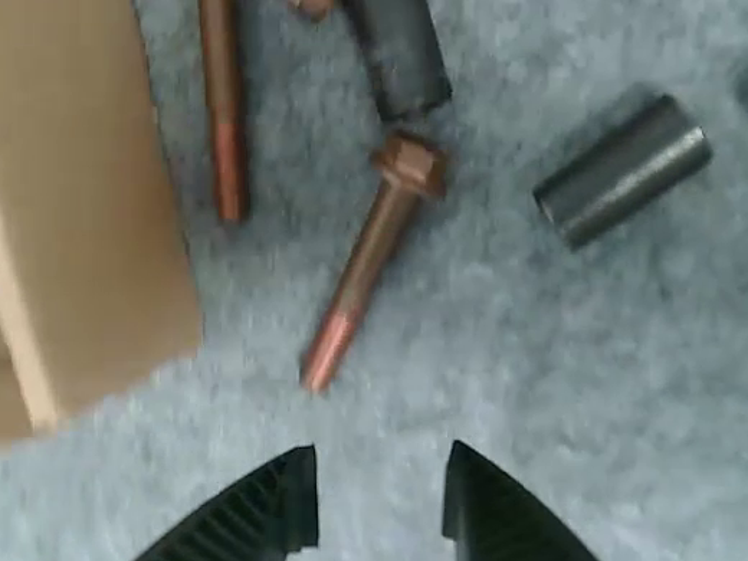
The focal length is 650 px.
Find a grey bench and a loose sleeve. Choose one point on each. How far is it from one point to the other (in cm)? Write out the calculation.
Grey bench: at (586, 433), depth: about 17.5 cm
Loose sleeve: at (625, 166), depth: about 13.8 cm
Difference in the image plane: about 6.2 cm
Depth difference = 17.5 - 13.8 = 3.7 cm
Straight-line distance = sqrt(difference in the image plane^2 + depth difference^2) = sqrt(6.2^2 + 3.7^2) = 7.2 cm
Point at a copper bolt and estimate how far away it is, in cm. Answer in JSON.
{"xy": [366, 265], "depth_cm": 16.8}
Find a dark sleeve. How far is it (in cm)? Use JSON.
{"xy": [400, 56], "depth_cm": 14.5}
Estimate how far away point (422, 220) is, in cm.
17.1
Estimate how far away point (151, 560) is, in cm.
9.5
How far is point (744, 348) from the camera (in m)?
0.16
